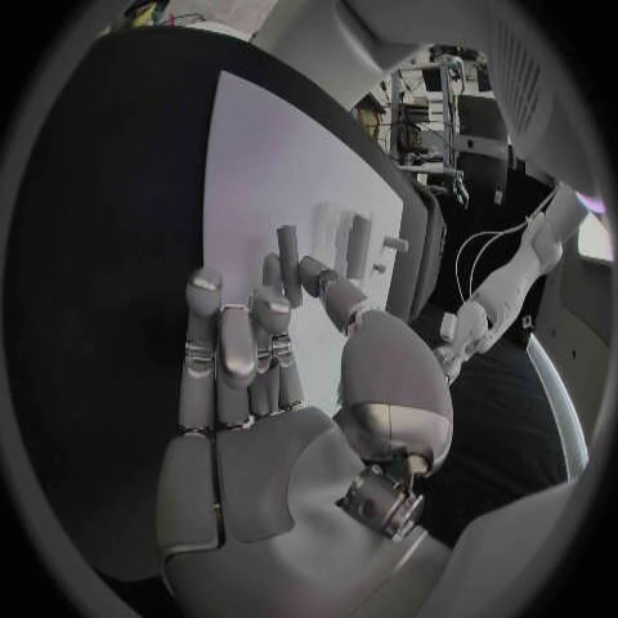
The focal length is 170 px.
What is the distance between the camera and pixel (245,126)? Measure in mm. That's 97 mm.
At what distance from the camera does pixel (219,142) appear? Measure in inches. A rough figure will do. Looks like 4 in.
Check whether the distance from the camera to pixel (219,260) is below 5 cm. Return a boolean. False
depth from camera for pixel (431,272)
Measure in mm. Looks like 1162 mm.
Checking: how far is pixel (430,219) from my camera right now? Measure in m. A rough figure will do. Approximately 0.80 m.
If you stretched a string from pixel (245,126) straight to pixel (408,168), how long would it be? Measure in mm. They're about 1206 mm apart.
